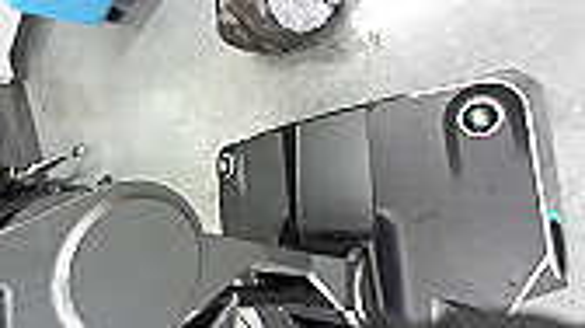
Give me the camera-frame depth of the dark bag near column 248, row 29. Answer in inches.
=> Close to 31.9 inches.
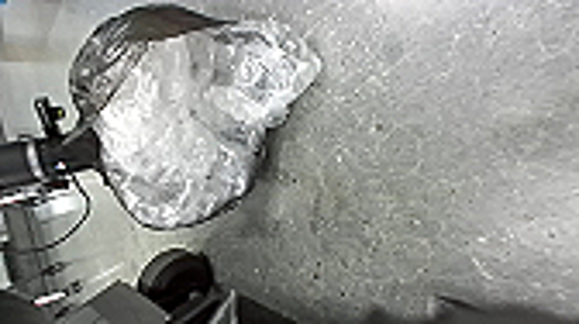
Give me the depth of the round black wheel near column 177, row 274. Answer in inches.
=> Close to 22.3 inches.
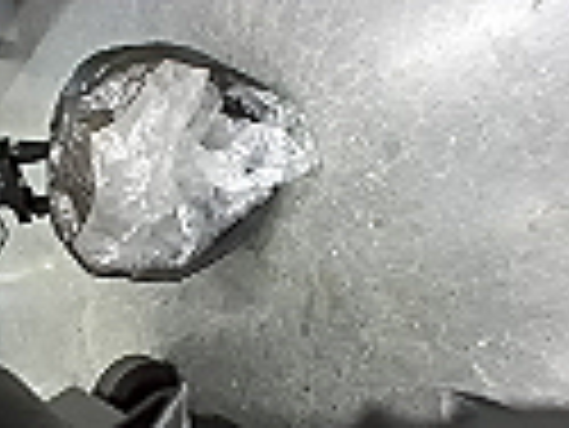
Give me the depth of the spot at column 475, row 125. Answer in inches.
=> Close to 14.9 inches.
